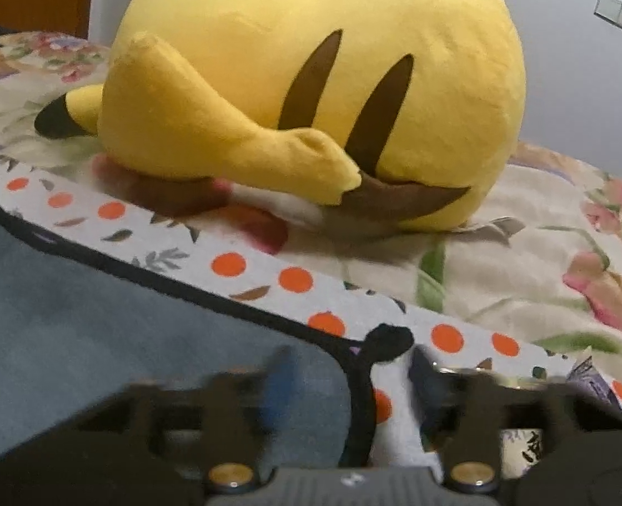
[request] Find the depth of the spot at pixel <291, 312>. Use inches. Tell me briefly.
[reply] The spot at pixel <291, 312> is at a depth of 8.9 in.
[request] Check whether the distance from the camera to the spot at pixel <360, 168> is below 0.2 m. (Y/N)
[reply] N
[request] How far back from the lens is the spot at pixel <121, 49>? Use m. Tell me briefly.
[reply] The spot at pixel <121, 49> appears at a camera distance of 0.222 m.
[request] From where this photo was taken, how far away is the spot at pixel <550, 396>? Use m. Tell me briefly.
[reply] The spot at pixel <550, 396> lies at roughly 0.074 m from the camera.
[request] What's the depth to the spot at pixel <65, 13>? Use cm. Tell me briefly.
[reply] In camera coordinates, the spot at pixel <65, 13> has a depth of 126.4 cm.
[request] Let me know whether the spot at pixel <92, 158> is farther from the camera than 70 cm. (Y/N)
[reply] N
